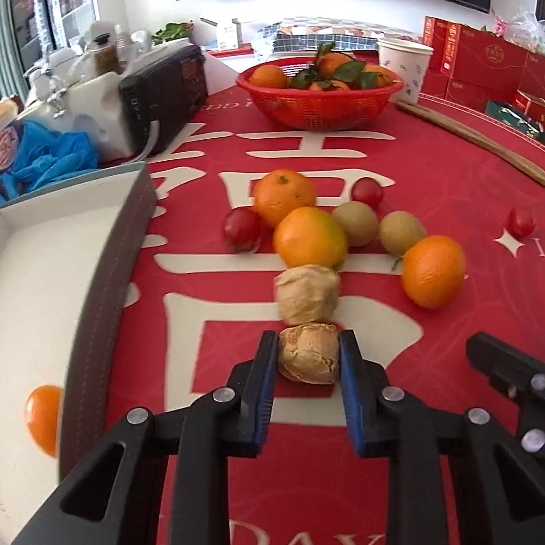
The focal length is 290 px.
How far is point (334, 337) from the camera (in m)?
0.11
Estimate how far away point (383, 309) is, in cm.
14.0
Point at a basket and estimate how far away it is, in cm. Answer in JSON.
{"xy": [309, 110], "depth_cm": 22.0}
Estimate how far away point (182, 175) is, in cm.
21.7
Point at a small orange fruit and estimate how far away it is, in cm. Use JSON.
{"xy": [434, 266], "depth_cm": 11.8}
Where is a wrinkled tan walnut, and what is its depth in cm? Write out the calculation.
Pixel: (307, 349)
Endpoints: (306, 383), (310, 322)
Span in the image = √((310 - 306)² + (383 - 322)²) = 61 px
True span ≈ 2.4 cm
Distance from the camera = focal length × true span / span in the image = 290 × 2.4 / 61 = 11.4 cm
